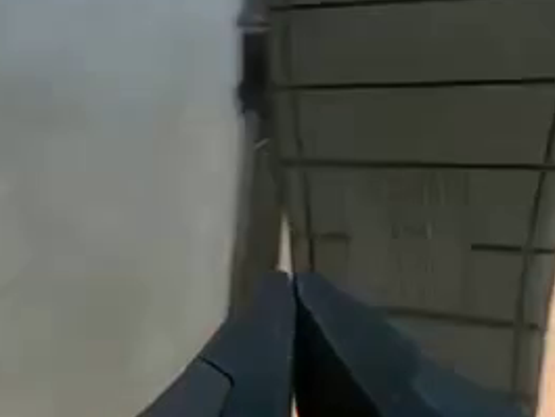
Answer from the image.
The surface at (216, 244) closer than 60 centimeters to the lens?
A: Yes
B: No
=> A
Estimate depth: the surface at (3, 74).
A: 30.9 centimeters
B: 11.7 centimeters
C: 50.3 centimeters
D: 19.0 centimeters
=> A
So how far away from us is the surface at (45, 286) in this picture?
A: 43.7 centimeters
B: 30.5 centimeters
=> B
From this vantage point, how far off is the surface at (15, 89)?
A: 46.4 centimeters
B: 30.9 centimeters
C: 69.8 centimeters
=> B
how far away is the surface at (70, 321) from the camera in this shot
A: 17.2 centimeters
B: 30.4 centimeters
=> B
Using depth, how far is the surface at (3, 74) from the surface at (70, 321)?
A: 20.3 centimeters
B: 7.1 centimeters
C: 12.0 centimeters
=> C
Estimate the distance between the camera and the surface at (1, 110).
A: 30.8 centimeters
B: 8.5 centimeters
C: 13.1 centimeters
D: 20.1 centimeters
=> A
